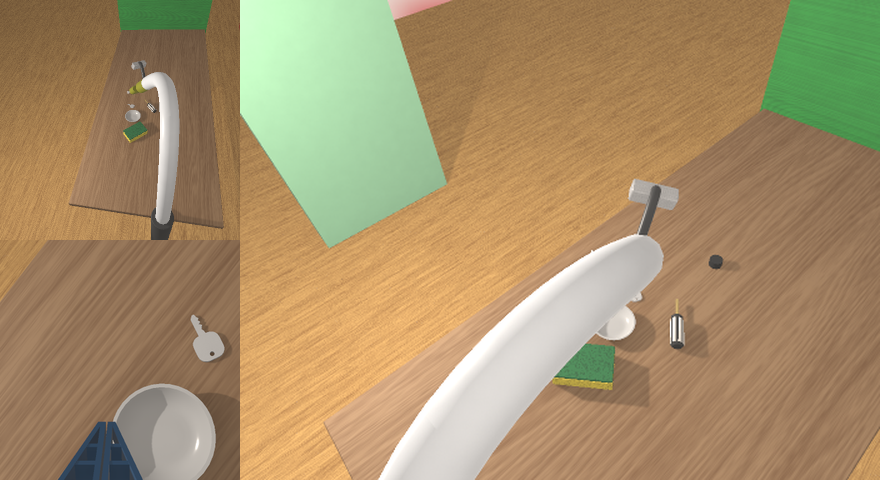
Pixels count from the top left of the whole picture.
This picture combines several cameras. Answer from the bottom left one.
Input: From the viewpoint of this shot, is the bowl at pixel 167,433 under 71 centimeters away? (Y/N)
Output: Y
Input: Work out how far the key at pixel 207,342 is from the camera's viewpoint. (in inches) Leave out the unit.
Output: 12.8
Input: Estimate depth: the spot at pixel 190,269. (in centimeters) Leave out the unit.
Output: 34.4
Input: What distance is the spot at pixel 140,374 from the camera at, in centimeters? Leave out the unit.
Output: 33.7
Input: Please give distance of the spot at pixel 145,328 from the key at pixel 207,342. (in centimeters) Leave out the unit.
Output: 5.8
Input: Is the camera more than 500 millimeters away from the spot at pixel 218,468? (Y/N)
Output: N
